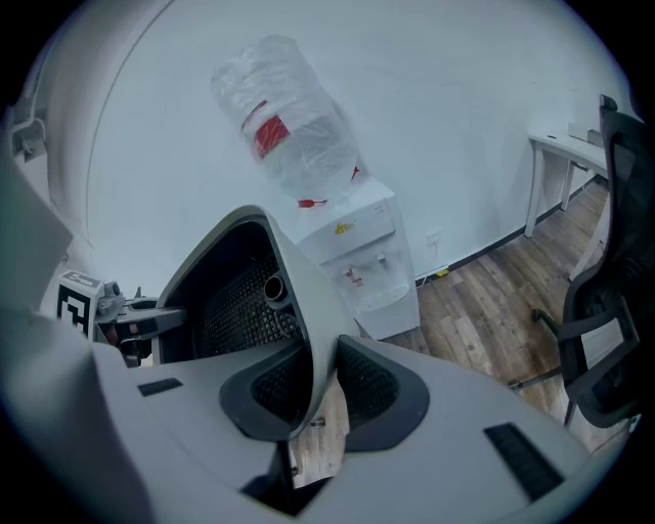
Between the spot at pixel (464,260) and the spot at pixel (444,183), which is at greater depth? spot at pixel (464,260)
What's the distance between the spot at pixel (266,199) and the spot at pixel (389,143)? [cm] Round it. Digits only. 56
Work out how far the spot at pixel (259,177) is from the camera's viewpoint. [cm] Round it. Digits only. 57
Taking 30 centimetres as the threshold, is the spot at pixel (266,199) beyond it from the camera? yes
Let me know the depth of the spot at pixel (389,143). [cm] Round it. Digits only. 50
